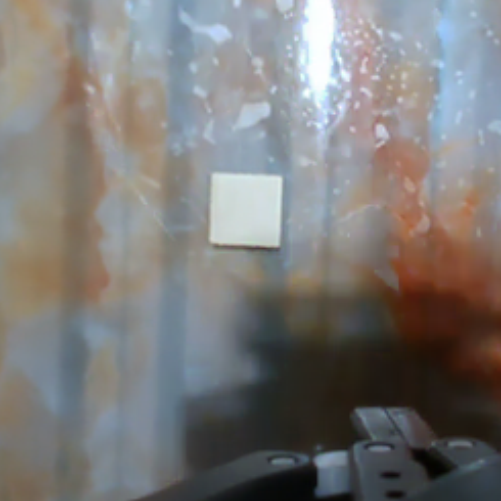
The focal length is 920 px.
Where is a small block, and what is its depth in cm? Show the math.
Pixel: (246, 211)
Edge pixels: (246, 172), (246, 248)
Size in pixels = 248 - 172 = 76 px
True size ≈ 3.1 cm
Distance = focal length · true size / size in pixels = 920 · 3.1 / 76 = 37.5 cm
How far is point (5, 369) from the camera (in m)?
0.43
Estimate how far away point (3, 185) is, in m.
0.42
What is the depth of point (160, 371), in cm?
42.1
